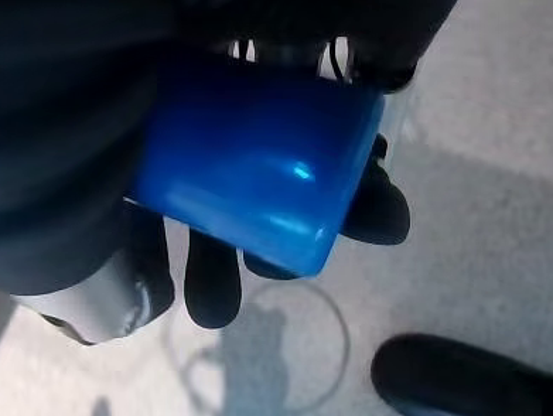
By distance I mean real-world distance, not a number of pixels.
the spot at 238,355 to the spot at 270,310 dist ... 5 centimeters
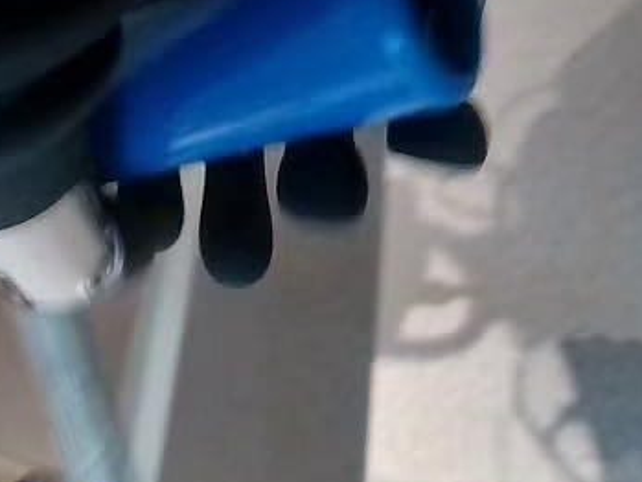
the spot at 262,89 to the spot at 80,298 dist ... 6 centimeters
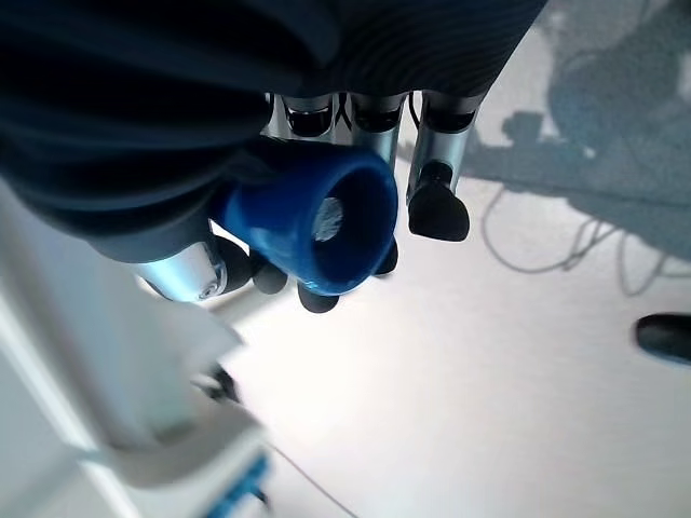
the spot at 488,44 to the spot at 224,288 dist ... 9 centimeters
